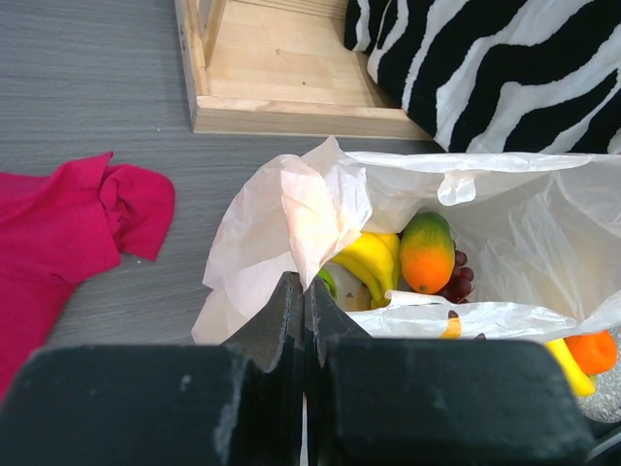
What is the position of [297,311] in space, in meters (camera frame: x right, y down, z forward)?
(-0.004, 0.021, 0.108)

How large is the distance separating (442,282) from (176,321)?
287mm

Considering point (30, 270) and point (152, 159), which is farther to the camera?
point (152, 159)

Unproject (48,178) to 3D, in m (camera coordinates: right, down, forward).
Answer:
(-0.265, -0.057, 0.379)

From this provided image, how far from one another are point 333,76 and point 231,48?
0.16 m

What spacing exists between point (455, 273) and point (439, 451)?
17.79 inches

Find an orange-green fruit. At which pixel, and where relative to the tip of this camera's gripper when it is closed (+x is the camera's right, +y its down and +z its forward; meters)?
(427, 252), offset (0.130, 0.001, 0.268)

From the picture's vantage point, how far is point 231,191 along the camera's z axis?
0.46 metres

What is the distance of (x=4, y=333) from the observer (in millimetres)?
313

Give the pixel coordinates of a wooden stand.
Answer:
[282,87]

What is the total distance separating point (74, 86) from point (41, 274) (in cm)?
23.7

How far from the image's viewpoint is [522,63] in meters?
0.45

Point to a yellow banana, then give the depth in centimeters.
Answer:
(369,256), 43.0 centimeters

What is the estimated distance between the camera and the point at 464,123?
52.7 centimetres

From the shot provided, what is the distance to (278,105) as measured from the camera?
0.47m

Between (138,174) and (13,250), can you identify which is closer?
(13,250)

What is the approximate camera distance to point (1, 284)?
1.019ft

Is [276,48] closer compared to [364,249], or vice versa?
[364,249]

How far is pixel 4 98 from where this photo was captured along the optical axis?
395 millimetres

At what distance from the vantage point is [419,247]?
423 millimetres

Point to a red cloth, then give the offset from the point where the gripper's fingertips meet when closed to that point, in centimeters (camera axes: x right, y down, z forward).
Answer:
(58, 234), offset (-22.0, -1.9, 18.4)
